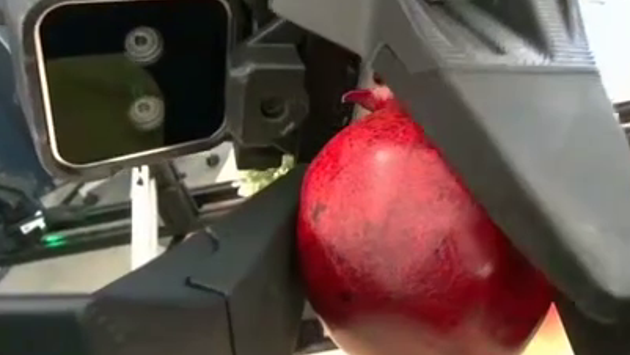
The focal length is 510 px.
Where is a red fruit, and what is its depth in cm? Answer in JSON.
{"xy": [429, 297], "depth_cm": 7.0}
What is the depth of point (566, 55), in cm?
7.8
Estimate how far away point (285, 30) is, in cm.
12.6
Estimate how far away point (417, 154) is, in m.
0.076
